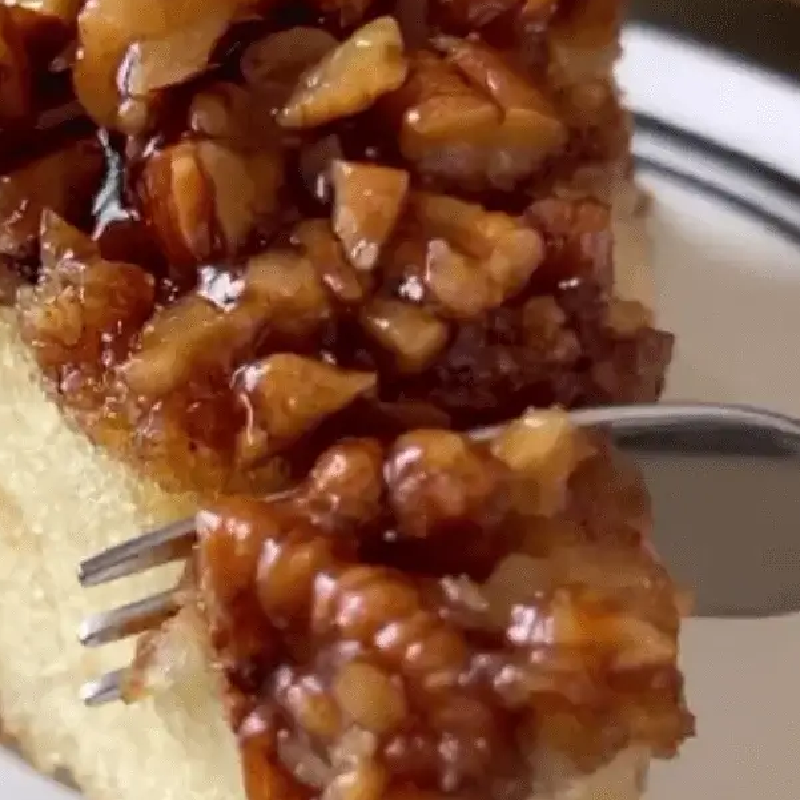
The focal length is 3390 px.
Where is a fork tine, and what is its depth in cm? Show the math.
Location: (137, 554)
Edge pixels: (79, 578), (196, 531)
Span in the image = √((196 − 79)² + (578 − 531)²) = 126 px
True span ≈ 1.1 cm
Depth = focal length × true span / span in the image = 3390 × 1.1 / 126 = 29.6 cm
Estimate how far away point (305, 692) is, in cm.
28.1
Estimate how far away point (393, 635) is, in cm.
27.7
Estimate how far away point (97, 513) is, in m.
0.322
